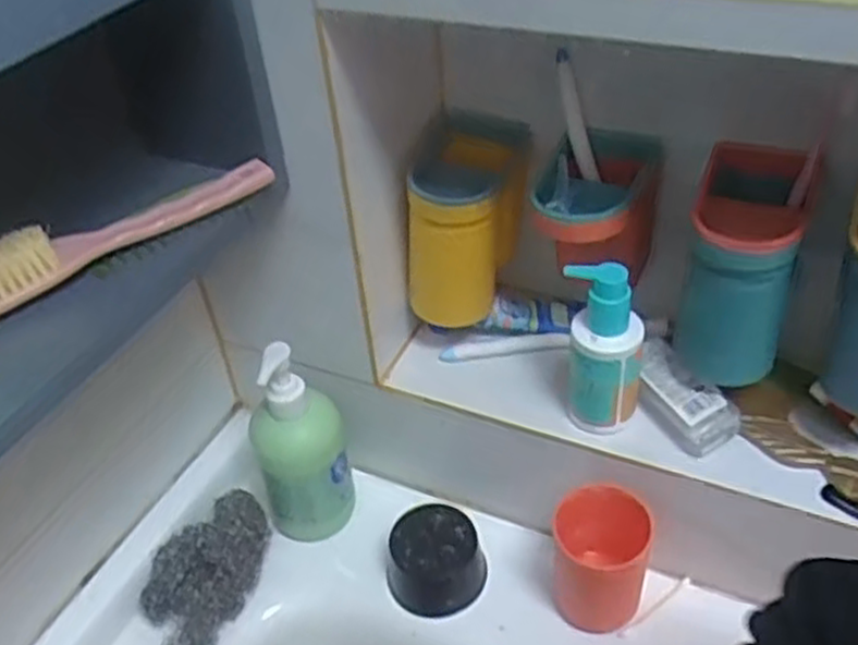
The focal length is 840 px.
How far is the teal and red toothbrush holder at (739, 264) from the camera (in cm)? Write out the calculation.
Endpoints: (768, 146), (708, 382)
Physical size: about 16.5 cm
Apparent size = sqrt((768 - 708)^2 + (382 - 146)^2) = 244 px
Depth = focal length * physical size / apparent size = 840 * 16.5 / 244 = 56.8 cm
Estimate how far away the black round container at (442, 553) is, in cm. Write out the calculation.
Endpoints: (437, 503), (437, 617)
Physical size: about 8.9 cm
Apparent size = 617 - 503 = 114 px
Depth = focal length * physical size / apparent size = 840 * 8.9 / 114 = 65.6 cm
